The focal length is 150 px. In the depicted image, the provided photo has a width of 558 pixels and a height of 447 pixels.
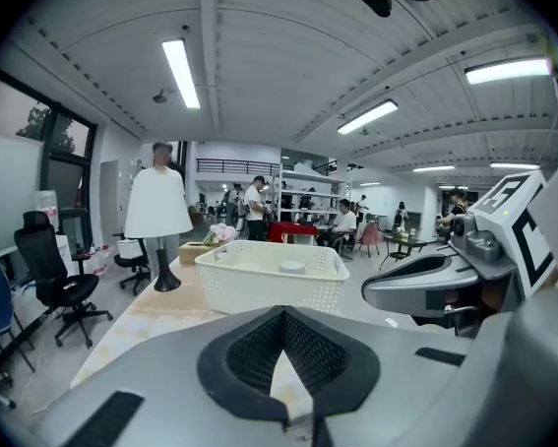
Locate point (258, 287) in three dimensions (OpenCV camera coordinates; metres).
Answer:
(-0.044, 0.132, 0.292)

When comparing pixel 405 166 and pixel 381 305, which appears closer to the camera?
pixel 381 305

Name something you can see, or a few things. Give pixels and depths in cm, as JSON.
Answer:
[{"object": "basket", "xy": [262, 287], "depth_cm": 29.1}]

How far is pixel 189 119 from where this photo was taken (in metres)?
2.528

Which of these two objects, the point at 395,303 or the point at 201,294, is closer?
the point at 395,303

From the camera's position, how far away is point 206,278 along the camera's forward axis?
0.318 m

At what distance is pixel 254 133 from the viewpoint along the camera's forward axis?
10.656 feet

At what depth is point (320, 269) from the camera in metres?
0.485

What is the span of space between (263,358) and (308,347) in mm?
29

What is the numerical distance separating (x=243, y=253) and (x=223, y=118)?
10.531ft

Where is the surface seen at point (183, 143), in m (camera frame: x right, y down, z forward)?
(-3.775, -3.240, 5.010)

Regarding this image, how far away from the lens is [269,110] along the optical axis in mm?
2433

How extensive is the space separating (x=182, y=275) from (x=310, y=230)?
86.24 inches

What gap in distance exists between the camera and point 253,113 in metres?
2.521

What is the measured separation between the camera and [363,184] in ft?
15.932

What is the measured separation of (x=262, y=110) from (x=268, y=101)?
11.53 inches

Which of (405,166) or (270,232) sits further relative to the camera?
(405,166)

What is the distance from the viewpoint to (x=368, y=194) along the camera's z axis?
191.19 inches
